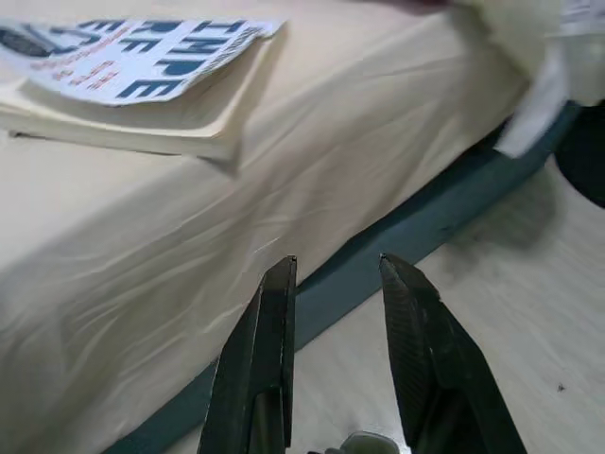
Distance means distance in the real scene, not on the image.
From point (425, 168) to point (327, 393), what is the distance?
1.221 ft

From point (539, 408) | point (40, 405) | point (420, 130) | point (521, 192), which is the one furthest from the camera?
point (521, 192)

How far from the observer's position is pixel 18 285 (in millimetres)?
243

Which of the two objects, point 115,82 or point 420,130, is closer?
point 115,82

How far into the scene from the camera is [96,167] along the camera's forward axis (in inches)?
10.68

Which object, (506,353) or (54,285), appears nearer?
(54,285)

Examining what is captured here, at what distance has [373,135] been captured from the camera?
33.7 centimetres

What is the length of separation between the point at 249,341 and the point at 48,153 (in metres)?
0.289

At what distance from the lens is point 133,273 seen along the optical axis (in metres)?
0.275

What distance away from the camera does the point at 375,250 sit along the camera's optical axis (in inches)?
19.72

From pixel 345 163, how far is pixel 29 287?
249 millimetres

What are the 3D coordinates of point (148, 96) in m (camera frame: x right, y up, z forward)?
(-0.097, 0.081, 0.242)

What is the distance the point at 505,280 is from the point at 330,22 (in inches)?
21.10

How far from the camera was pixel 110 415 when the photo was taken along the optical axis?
35.0 centimetres

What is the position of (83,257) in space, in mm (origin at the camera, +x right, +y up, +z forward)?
(-145, -22, 255)

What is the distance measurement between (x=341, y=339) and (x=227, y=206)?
0.415m

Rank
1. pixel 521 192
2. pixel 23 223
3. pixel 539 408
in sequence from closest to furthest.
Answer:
pixel 23 223, pixel 539 408, pixel 521 192

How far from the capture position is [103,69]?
28.1 centimetres

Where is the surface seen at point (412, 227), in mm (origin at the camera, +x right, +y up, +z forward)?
(149, -4, 526)

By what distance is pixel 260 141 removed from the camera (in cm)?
28.0

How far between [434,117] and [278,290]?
33.3 centimetres

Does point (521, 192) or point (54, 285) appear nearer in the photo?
point (54, 285)

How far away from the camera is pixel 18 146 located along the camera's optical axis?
11.70 inches
